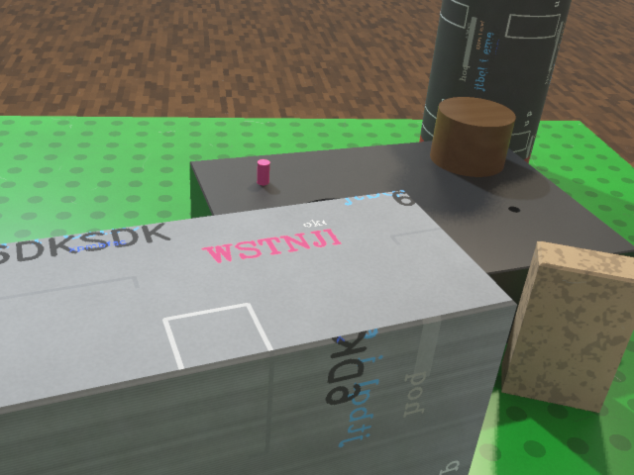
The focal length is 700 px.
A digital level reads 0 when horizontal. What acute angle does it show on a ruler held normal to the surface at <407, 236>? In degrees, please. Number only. 90
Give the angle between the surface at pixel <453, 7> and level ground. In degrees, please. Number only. 90
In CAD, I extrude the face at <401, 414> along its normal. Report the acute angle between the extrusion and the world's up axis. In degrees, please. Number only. 90
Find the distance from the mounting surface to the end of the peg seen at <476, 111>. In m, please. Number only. 0.022
